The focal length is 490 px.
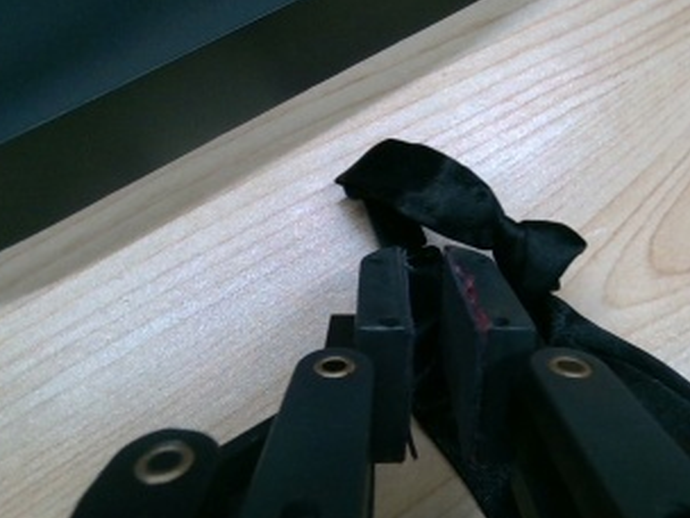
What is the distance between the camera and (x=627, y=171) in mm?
123

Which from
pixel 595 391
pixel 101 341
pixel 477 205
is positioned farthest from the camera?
pixel 101 341

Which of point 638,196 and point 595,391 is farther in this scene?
point 638,196

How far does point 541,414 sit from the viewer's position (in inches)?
2.45

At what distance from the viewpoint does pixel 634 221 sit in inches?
4.66

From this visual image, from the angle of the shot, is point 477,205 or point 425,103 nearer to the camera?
point 477,205

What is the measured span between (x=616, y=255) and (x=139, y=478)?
110mm

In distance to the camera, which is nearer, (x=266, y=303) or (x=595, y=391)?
(x=595, y=391)

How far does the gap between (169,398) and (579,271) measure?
0.323 feet

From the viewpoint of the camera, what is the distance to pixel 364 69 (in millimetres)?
138

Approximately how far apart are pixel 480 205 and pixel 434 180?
10 millimetres

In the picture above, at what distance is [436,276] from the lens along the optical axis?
0.096 m

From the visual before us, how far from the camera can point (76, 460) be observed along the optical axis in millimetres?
105

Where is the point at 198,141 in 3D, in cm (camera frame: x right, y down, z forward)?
(-3.7, -3.0, 12.9)

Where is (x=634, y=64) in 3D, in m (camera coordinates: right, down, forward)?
(0.083, -0.055, 0.135)

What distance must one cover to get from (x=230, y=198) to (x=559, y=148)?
0.087 meters

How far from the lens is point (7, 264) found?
0.399 feet

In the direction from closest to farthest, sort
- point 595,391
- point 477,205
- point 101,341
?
point 595,391 → point 477,205 → point 101,341

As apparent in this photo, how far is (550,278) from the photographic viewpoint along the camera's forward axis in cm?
9.0

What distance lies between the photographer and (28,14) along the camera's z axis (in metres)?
0.147

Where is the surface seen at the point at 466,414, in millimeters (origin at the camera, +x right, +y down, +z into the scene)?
(19, 25, 77)

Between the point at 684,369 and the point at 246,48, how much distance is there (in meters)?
0.122

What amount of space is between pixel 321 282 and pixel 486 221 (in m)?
0.043
